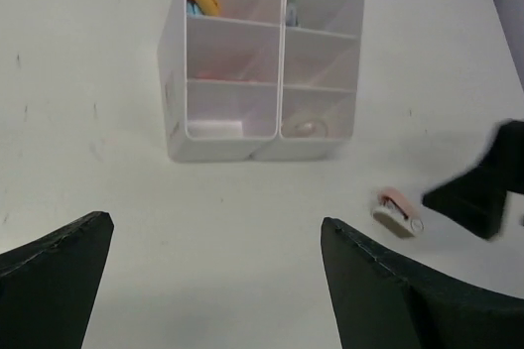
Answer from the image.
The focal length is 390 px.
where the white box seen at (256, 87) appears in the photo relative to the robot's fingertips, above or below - above
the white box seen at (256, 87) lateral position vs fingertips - 3.0 centimeters right
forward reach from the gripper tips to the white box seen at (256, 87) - 22.3 centimeters
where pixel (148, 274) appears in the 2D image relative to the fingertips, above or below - below
